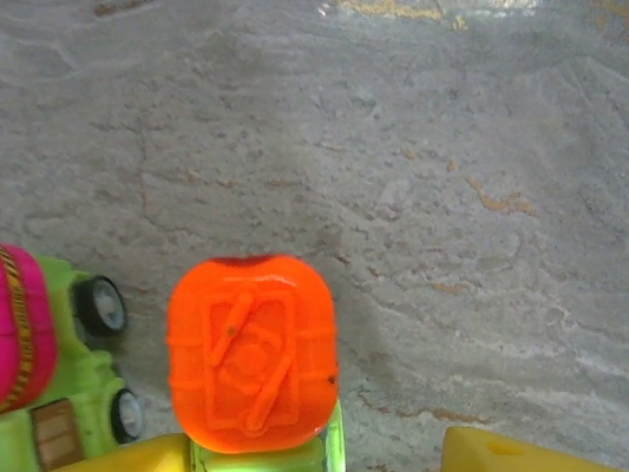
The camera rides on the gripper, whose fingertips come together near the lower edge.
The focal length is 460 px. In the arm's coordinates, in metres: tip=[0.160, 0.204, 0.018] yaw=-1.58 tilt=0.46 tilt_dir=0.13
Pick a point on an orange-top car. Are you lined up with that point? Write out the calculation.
Orange-top car: at (249, 373)
Where the gripper would land: (320, 453)
Error right in the image ≈ -0.007 m
Error up in the image ≈ 0.022 m
Image right, in the arm's axes = (cos(yaw), sin(yaw)) = (cos(-1.58), sin(-1.58)) = (-0.009, -1.000)
Image up, in the arm's axes = (-sin(yaw), cos(yaw)) = (1.000, -0.009)
Move = error right × image right + error up × image up = -0.007 × (-0.009, -1.000) + 0.022 × (1.000, -0.009) = (0.022, 0.007) m
New position = tip + move = (0.160, 0.204) + (0.022, 0.007) = (0.182, 0.211) m
Length of the move = √(0.022² + 0.007²) = 0.023 m
Lined up (within 0.02 m)? 0.023 ≥ 0.02, so no
